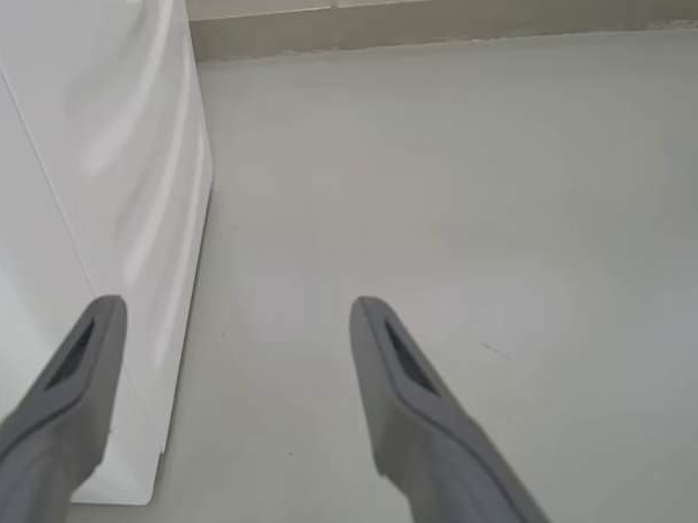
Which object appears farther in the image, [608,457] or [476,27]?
[476,27]

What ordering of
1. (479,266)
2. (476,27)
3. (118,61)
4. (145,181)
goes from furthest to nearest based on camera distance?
(476,27) → (479,266) → (145,181) → (118,61)

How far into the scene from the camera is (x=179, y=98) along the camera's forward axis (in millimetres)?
564

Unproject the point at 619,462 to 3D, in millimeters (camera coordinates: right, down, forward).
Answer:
(212, 162, 508)

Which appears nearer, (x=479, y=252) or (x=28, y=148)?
(x=28, y=148)

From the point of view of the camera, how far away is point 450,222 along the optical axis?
2.342ft

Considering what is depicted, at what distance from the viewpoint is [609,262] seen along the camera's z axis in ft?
2.204

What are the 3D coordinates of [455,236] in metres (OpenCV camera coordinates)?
(0.117, -0.029, 0.696)

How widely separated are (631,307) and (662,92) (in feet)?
1.451

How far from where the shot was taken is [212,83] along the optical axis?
96.0 centimetres

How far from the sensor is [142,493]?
0.408 metres

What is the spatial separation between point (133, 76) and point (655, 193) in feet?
2.044

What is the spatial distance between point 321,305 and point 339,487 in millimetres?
198

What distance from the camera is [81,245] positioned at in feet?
0.969

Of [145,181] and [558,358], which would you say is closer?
[145,181]

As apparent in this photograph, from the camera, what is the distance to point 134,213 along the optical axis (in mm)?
397

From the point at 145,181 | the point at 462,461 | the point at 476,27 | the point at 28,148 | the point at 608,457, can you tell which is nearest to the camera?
the point at 462,461

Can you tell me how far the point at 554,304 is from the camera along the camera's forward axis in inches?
24.73

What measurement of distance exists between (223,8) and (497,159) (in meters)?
0.560

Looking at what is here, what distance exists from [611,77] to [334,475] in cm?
76.6

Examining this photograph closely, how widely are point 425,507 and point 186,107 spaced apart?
58.8 cm

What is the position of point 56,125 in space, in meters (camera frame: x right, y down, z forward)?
(-0.149, -0.071, 0.268)

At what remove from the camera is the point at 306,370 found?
553 millimetres
